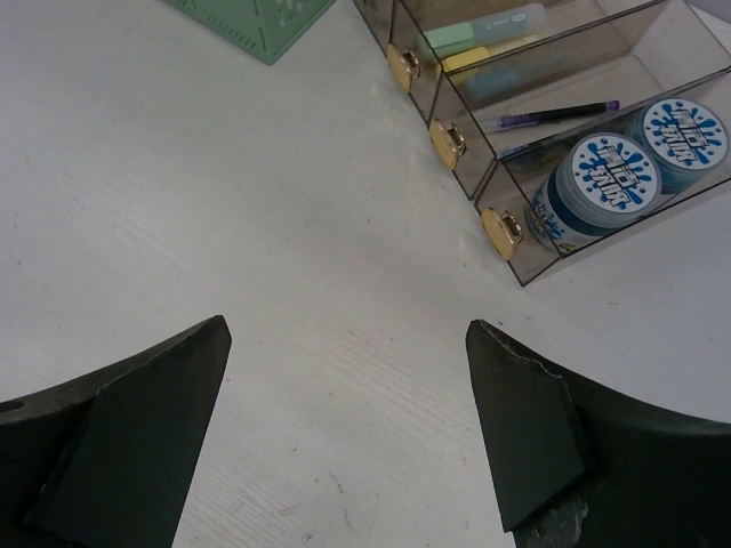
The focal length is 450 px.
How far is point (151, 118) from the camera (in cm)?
37.5
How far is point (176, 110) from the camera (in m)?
0.378
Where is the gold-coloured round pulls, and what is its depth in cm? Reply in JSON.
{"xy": [447, 142], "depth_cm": 32.9}
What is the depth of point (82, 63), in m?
0.390
